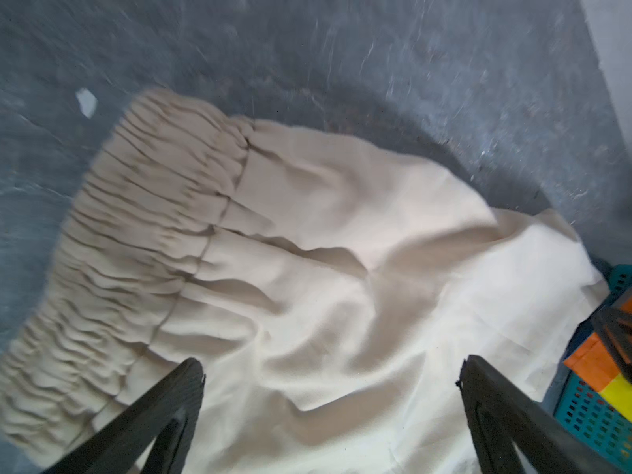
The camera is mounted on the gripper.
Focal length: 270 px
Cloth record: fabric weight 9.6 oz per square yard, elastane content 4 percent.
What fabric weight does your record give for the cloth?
The record gives a fabric weight of 9.6 oz per square yard.
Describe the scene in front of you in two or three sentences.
A cream-coloured piece of fabric with a gathered, elasticated edge lies on a worn dark grey surface. Two dark gripper fingers reach in from the bottom of the view. At the right edge there is part of a teal basket-like item with holes, next to something orange, yellow and black.
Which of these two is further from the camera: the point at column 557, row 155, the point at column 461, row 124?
point at column 557, row 155
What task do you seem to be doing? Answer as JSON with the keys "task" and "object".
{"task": "handling a garment or cloth, perhaps to pick it up or fold it", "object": "cream fabric with a gathered edge"}
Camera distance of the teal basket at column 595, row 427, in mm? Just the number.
390
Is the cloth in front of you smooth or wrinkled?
Wrinkled
